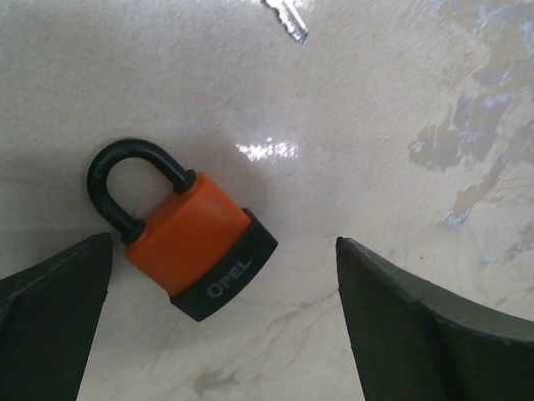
Would turning the camera right reduce the error in centring the shackle?

no

Which side of the photo, bottom or top, should a crop start from so that the shackle disappears before the orange padlock?

top

